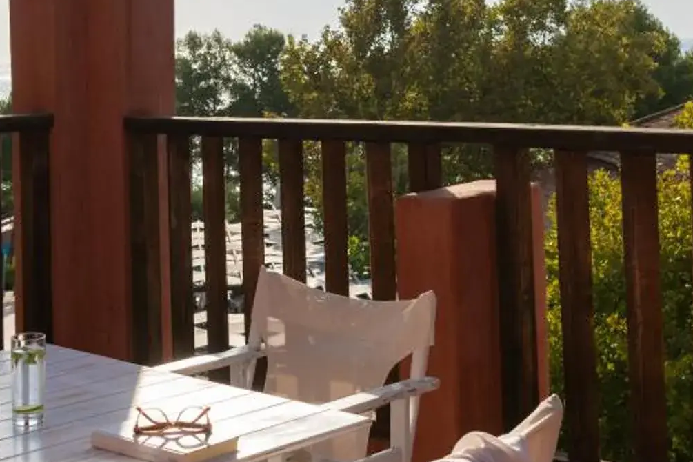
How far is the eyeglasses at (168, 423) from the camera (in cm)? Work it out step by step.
Edges: (135, 422), (212, 422)
True span ≈ 13.7 cm
Span in the image = 212 − 135 = 77 px
Focal length ≈ 1310 px
Depth = focal length × true span ÷ span in the image = 1310 × 13.7 ÷ 77 = 233.1 cm
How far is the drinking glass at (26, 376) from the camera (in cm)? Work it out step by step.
Edges: (28, 332), (28, 431)
True span ≈ 19.0 cm
Span in the image = 431 − 332 = 99 px
Depth = focal length × true span ÷ span in the image = 1310 × 19.0 ÷ 99 = 251.4 cm
